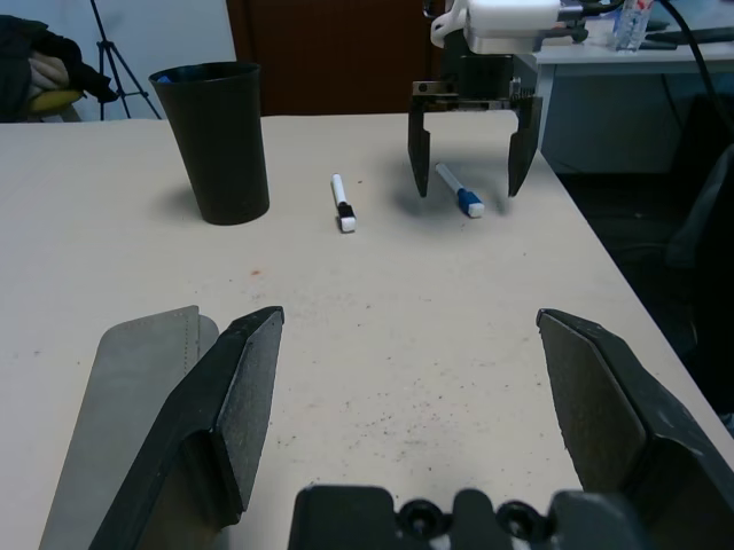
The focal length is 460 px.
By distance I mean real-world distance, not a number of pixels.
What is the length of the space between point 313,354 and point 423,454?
3.23 inches

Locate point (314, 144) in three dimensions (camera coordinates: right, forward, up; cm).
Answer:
(-6.3, 53.3, 15.4)

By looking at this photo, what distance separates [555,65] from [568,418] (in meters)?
1.280

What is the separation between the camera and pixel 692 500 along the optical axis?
6.7 centimetres

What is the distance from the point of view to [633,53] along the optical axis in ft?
3.517

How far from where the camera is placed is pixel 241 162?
346 millimetres

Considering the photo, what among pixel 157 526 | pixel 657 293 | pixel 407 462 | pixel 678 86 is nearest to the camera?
pixel 157 526

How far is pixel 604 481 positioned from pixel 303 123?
0.600 metres

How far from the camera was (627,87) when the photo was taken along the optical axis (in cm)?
171.5

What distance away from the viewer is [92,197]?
43.6 cm

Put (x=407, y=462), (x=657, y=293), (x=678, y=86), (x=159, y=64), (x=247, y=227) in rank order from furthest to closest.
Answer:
(x=159, y=64), (x=678, y=86), (x=657, y=293), (x=247, y=227), (x=407, y=462)

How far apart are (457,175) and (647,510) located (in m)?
0.384

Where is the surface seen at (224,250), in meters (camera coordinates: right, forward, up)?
(-0.108, 0.339, 0.019)

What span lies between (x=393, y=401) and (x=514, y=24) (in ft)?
0.693

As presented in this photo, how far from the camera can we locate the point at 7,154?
1.864 ft

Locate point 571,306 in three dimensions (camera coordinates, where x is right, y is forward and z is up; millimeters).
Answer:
(119, 261, -18)

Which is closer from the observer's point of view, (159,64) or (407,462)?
(407,462)

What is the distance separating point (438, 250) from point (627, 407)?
248 millimetres

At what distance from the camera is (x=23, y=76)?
1.241 meters

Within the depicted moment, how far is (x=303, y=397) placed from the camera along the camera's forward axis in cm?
21.8

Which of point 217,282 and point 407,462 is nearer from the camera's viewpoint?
point 407,462

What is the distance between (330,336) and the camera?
0.254m

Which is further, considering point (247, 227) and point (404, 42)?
point (404, 42)
